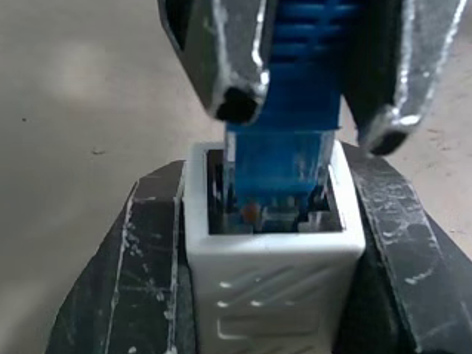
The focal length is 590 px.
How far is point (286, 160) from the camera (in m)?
0.068
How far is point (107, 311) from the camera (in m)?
0.062
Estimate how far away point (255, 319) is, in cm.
7.5
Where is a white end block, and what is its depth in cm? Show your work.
Position in the image: (270, 292)
Edges: (189, 263), (356, 261)
Size in the image = sqrt((356 - 189)^2 + (263 - 261)^2) = 167 px
True size: about 2.0 cm
Distance = focal length * true size / size in the image = 590 * 2.0 / 167 = 7.1 cm
